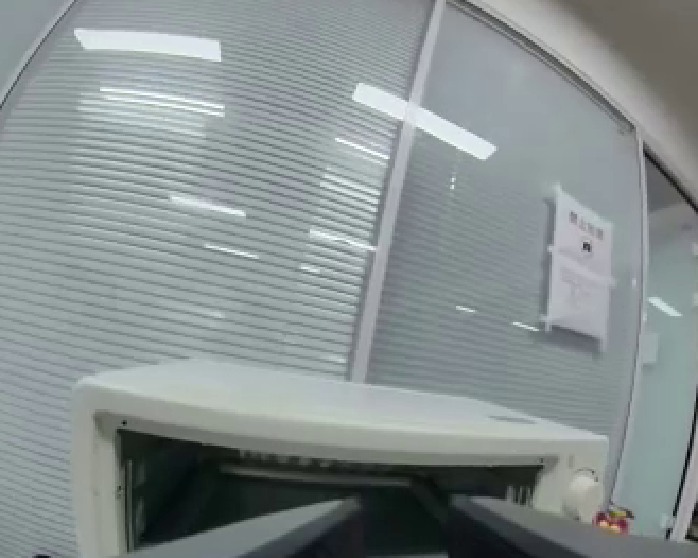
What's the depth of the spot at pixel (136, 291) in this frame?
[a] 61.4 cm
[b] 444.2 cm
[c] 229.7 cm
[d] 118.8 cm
a

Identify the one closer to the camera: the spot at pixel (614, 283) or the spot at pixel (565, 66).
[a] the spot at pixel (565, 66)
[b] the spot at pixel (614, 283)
b

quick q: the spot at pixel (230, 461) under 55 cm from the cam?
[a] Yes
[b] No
a

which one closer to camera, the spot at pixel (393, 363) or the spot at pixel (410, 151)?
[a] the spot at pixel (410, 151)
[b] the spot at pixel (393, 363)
b

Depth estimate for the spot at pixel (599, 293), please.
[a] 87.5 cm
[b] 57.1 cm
a

